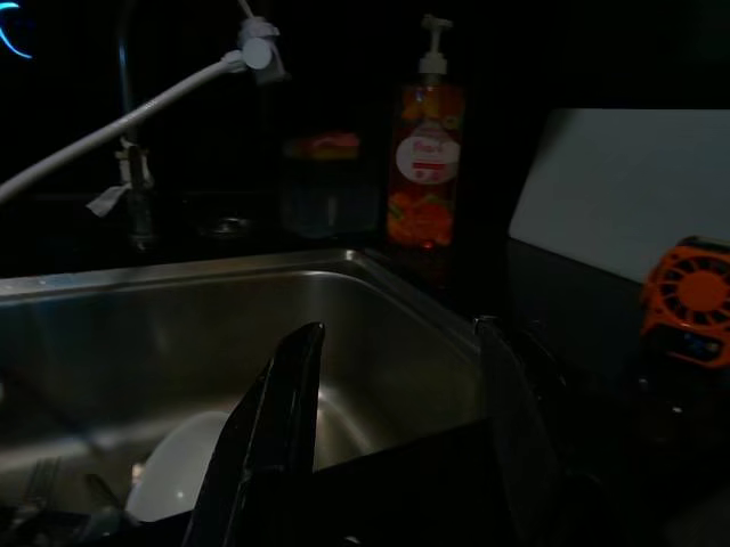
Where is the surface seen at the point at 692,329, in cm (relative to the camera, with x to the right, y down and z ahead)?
(23.8, 4.7, 33.3)

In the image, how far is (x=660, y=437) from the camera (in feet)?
0.877

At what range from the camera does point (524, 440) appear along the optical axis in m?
0.078

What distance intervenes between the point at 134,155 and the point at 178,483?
34.7 centimetres

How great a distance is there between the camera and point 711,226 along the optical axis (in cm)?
47.1

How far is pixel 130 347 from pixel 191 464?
152 millimetres

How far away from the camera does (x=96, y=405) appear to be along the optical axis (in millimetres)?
527

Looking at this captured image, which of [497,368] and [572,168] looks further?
[572,168]

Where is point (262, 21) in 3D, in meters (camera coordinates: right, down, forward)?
(-0.099, -0.237, 0.451)

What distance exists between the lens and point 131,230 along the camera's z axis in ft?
1.851

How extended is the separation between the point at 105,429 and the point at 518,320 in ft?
1.563

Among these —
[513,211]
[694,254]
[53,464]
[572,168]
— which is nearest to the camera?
[694,254]

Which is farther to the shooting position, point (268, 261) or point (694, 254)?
point (268, 261)

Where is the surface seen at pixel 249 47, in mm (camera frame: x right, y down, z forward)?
(-108, -204, 435)

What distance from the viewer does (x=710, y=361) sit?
32.9 centimetres

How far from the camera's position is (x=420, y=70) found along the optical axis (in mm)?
560

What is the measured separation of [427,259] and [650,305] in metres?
0.269

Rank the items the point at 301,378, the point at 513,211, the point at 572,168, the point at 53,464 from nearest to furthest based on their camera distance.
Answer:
the point at 301,378 → the point at 53,464 → the point at 572,168 → the point at 513,211

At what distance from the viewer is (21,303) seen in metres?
0.471

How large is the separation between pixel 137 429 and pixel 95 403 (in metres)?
0.057

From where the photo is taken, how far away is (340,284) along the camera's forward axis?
585mm

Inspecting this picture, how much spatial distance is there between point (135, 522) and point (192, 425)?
0.098m

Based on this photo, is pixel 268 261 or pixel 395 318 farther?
pixel 268 261
